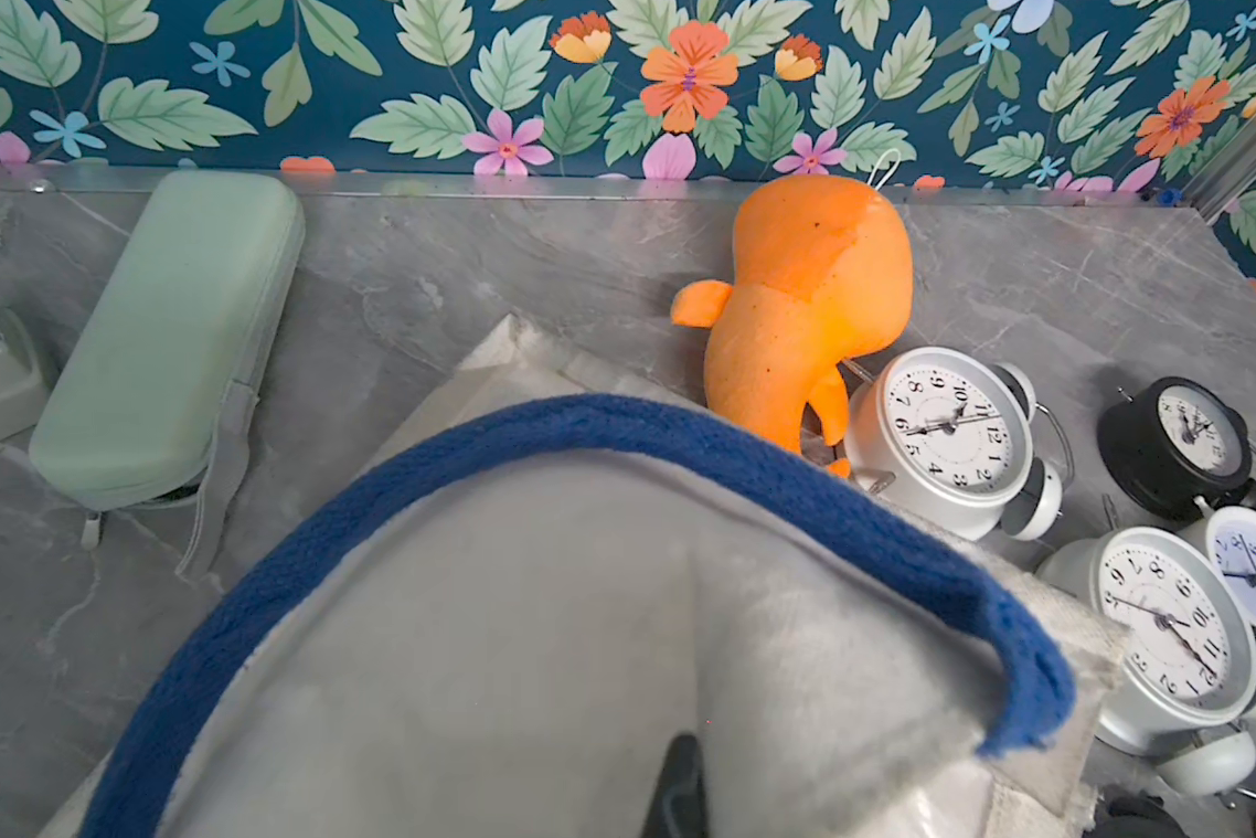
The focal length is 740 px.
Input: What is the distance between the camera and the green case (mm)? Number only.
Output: 351
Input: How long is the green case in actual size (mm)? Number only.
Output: 172
